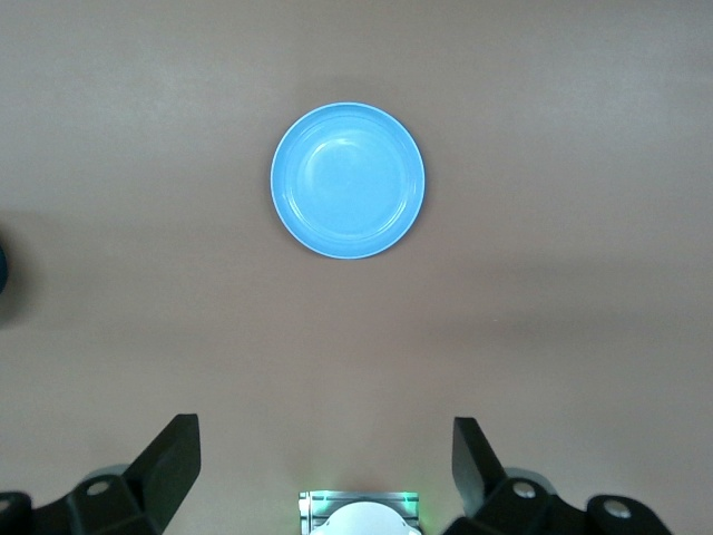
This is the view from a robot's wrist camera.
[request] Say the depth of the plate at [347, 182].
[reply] 57.1 centimeters.
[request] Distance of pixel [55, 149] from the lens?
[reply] 57.6 centimeters.
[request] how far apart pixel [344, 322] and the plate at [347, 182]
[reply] 20.1 centimeters.
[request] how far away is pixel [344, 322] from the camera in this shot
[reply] 62.9 centimeters.
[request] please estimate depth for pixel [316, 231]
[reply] 58.6 centimeters.
